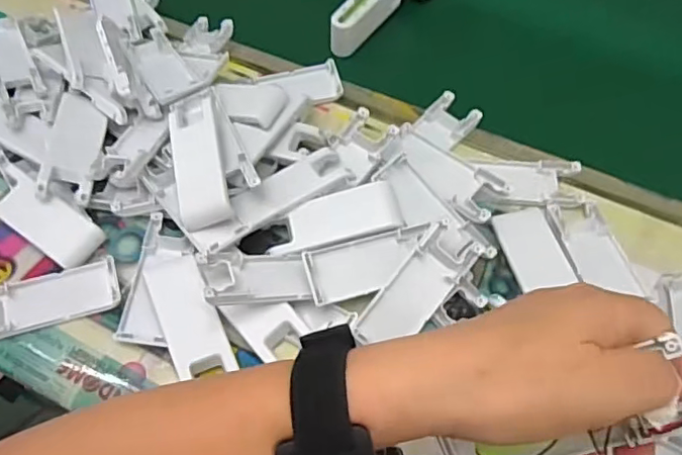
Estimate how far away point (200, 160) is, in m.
0.420
